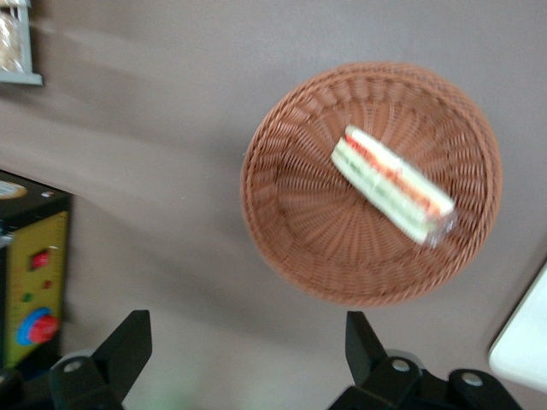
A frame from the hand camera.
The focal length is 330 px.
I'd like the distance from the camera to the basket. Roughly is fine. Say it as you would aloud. forty-five centimetres
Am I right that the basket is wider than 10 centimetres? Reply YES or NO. YES
